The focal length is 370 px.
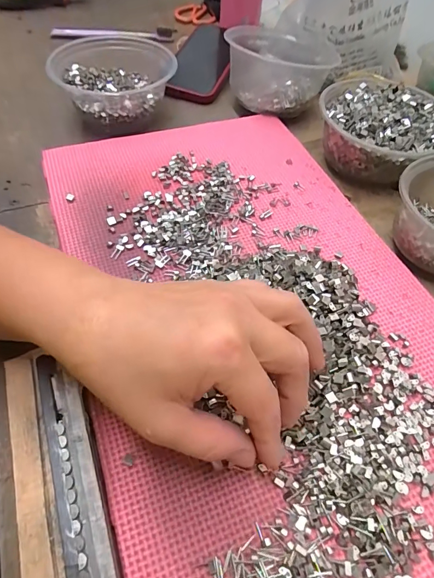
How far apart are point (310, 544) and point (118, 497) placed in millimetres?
107

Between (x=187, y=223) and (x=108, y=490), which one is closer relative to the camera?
(x=108, y=490)

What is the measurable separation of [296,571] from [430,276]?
25.8 centimetres

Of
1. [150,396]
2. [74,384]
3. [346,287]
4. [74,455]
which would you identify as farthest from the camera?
[346,287]

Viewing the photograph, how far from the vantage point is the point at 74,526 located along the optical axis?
184 mm

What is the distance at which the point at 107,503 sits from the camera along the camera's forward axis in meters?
0.207

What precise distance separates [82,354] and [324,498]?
15.6cm

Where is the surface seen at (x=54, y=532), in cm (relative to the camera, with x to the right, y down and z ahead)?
(-9.0, 13.6, 20.8)

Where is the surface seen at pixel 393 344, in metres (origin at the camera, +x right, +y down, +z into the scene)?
(0.129, 0.040, 0.271)

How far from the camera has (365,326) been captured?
27.6cm

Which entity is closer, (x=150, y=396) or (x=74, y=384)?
(x=150, y=396)

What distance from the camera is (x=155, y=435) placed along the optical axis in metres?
0.168

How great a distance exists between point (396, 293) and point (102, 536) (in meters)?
0.262

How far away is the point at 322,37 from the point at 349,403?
1.420 feet

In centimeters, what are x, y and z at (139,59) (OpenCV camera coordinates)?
(-9.5, -28.0, 45.0)

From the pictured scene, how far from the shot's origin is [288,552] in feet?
0.642

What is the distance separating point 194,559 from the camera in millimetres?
194

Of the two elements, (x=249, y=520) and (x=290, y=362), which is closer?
(x=290, y=362)

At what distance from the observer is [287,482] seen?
21.5cm

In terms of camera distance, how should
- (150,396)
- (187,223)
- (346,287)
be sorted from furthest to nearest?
(187,223), (346,287), (150,396)

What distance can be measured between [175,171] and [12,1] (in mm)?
541

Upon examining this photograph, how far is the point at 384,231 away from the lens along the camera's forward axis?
361 mm

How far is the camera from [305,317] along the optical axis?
198mm
